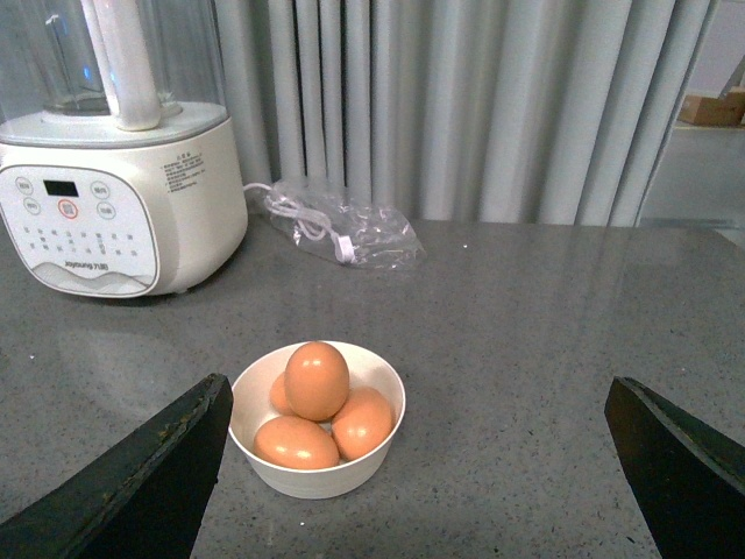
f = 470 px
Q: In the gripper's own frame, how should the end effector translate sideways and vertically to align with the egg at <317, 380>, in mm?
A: It's 44 millimeters to the left and 132 millimeters down in the gripper's frame.
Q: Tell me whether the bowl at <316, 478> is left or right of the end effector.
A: Left!
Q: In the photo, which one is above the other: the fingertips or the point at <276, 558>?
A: In the photo, the fingertips are above the point at <276, 558>.
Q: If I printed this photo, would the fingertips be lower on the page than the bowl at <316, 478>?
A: No.
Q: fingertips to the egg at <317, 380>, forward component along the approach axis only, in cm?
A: Roughly 15.1 centimeters.
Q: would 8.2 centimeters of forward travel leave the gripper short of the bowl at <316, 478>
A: Yes
